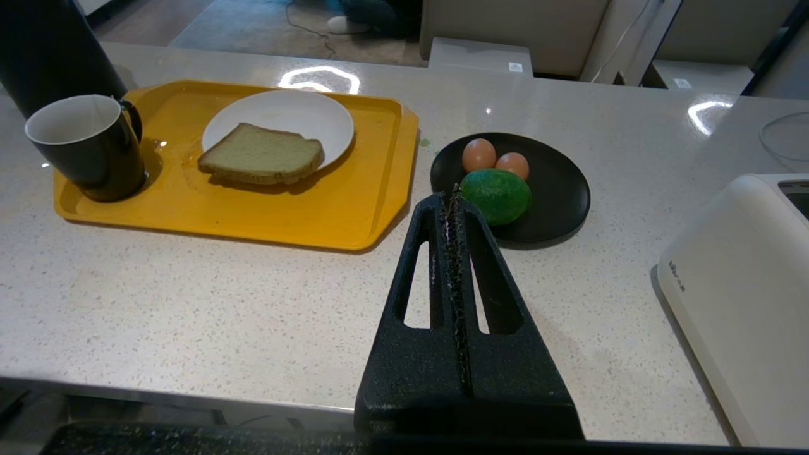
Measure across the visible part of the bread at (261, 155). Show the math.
Real span ≈ 14.1 cm
Opposite edges: (212, 146), (317, 167)
Apparent span = √((317 − 212)² + (167 − 146)²) = 107 px
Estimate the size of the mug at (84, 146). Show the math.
Real span ≈ 11.8 cm
Opposite edges: (80, 96), (88, 196)
Apparent span = √((88 − 80)² + (196 − 96)²) = 100 px
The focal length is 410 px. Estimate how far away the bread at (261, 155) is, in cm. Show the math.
Distance = focal length × real span ÷ apparent span = 410 × 14.1 ÷ 107 = 54.0 cm
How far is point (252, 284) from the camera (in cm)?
43.4
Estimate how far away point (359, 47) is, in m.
2.46
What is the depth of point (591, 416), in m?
0.36
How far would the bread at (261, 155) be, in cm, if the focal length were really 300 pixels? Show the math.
Distance = focal length × real span ÷ apparent span = 300 × 14.1 ÷ 107 = 39.5 cm
